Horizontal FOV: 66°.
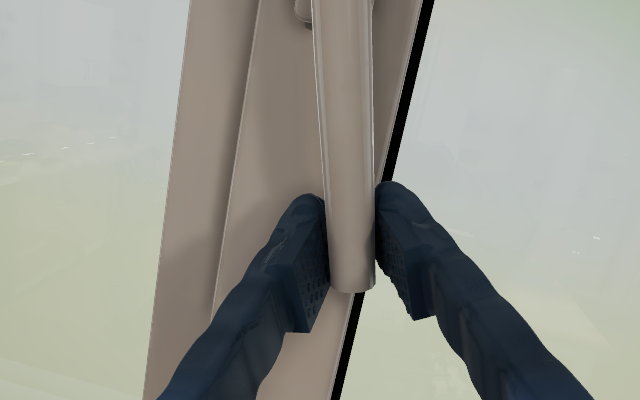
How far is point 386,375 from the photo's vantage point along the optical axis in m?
0.316

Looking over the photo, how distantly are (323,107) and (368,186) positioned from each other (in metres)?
0.027

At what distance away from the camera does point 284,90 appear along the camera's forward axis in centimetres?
19.3

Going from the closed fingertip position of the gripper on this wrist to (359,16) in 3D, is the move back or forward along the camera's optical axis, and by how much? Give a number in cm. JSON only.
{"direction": "back", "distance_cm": 4.0}

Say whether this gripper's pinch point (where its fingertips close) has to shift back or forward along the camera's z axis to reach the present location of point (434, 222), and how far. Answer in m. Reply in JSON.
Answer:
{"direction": "back", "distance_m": 0.029}

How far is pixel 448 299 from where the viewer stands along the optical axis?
0.117 meters

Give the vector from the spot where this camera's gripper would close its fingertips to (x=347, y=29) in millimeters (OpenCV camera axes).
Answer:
(-5, -57, -41)

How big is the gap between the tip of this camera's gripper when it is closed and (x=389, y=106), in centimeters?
5.0

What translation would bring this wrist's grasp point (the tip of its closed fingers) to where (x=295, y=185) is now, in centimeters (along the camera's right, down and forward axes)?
(-2.2, -1.6, 2.4)

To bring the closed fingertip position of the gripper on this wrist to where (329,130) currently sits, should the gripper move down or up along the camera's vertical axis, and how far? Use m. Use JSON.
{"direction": "up", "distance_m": 0.030}

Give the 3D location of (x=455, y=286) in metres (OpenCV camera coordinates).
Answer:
(0.032, 0.021, 0.117)

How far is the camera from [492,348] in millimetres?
98

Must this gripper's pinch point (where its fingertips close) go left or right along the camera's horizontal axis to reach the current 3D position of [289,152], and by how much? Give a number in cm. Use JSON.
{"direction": "left", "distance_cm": 2.5}

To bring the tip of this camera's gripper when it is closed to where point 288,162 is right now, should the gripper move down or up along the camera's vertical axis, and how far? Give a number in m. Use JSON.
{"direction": "up", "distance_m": 0.025}

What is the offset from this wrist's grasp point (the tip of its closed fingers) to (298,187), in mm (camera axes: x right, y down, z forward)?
(-21, -15, 24)

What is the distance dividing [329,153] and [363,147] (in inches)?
0.40

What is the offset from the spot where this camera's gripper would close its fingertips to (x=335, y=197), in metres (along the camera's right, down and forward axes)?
(-0.008, -0.011, -0.027)

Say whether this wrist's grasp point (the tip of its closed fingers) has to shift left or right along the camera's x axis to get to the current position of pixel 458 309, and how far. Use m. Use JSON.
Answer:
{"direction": "right", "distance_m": 0.020}

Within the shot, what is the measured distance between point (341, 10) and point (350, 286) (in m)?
0.082

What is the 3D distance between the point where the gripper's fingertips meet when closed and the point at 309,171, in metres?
0.035
